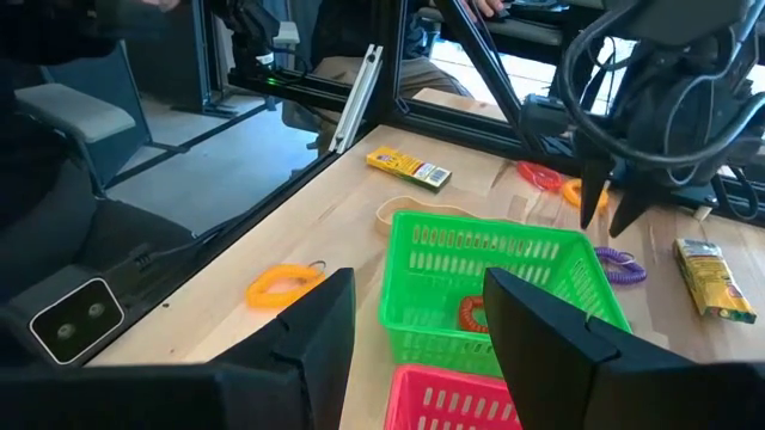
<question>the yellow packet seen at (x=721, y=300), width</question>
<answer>About 0.037 metres, judging by the image.</answer>
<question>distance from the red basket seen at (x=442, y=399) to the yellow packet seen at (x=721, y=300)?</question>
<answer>Just about 0.260 metres.</answer>
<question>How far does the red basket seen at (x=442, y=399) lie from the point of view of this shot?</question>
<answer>Maybe 0.206 metres.</answer>
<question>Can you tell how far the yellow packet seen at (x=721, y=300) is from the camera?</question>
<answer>0.307 metres, roughly.</answer>
